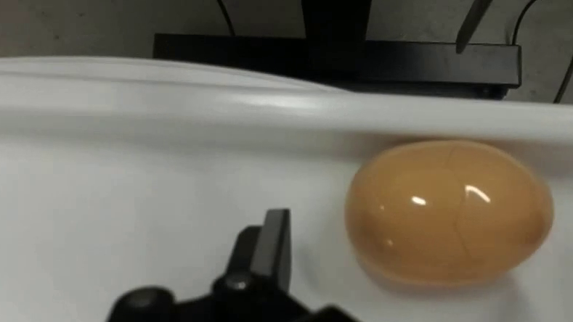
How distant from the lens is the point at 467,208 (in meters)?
0.16

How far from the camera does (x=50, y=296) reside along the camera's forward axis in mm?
212

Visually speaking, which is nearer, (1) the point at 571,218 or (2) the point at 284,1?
(1) the point at 571,218

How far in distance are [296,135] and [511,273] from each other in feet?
0.32

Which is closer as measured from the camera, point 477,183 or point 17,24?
point 477,183

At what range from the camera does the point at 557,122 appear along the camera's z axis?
17.4 cm

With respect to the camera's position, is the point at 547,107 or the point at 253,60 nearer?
the point at 547,107

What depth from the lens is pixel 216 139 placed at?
206 millimetres

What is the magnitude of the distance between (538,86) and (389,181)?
3.082ft

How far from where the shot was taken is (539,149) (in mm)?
182

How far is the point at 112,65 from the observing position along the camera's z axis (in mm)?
223

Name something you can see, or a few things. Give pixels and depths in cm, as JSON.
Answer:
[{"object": "glossy tan-brown egg", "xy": [446, 212], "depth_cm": 16.4}]

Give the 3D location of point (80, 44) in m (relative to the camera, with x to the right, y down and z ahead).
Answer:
(-0.398, -0.227, 1.080)

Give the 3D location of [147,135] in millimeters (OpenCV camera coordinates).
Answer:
(-53, -10, 209)

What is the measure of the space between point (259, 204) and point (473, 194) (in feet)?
0.27

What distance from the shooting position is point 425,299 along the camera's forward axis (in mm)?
198

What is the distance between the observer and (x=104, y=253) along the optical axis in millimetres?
211

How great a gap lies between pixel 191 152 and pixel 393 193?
84mm
